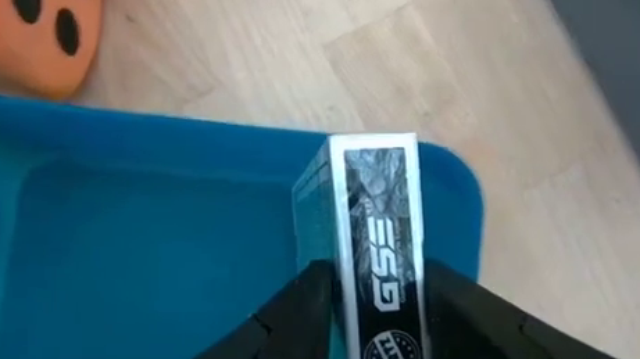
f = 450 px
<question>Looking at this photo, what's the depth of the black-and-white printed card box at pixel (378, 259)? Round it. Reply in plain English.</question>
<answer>Looking through the camera, the black-and-white printed card box at pixel (378, 259) is about 9 cm away.</answer>
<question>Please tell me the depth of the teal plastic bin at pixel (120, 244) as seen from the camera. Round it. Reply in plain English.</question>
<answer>The teal plastic bin at pixel (120, 244) has a depth from the camera of 19 cm.</answer>
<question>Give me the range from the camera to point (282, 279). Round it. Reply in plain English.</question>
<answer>Relative to the camera, point (282, 279) sits at a depth of 19 cm.</answer>
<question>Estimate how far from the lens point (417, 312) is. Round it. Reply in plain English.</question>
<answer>Looking through the camera, point (417, 312) is about 9 cm away.</answer>
